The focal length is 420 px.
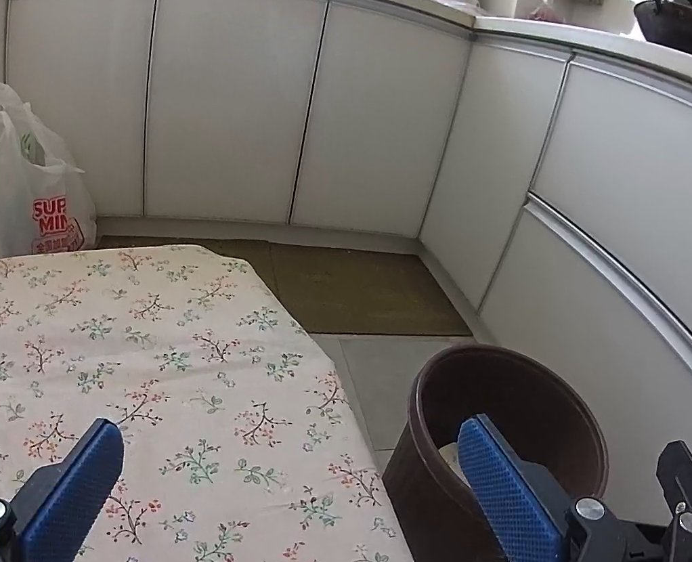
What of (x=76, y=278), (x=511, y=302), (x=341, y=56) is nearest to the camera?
(x=76, y=278)

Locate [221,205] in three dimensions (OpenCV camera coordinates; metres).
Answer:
(-0.337, -0.210, 1.094)

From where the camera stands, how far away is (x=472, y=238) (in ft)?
3.364

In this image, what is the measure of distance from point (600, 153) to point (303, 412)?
2.172 feet

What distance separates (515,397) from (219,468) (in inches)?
15.89

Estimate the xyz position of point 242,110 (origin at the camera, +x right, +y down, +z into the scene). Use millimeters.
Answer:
(-246, -429, 960)

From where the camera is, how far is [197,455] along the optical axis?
0.329 metres

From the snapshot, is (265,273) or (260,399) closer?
(260,399)

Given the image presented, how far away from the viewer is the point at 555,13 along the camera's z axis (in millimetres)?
1068

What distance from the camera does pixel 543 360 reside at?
0.753 metres

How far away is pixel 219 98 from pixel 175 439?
2.801 feet

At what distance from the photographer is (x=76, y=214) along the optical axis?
844 millimetres

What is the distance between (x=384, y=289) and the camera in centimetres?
116.1

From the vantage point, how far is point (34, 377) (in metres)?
0.336

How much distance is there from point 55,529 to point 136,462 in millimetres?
293

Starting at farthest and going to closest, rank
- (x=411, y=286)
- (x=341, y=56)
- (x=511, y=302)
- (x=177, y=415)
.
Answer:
(x=411, y=286) > (x=341, y=56) > (x=511, y=302) > (x=177, y=415)

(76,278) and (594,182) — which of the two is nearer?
(76,278)

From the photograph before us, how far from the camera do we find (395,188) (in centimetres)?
119.2

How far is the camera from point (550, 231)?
2.488 ft

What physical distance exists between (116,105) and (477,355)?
3.147ft

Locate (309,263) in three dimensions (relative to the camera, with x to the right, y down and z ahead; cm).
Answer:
(-10.2, -4.9, 118.0)

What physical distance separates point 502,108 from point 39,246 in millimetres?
1133
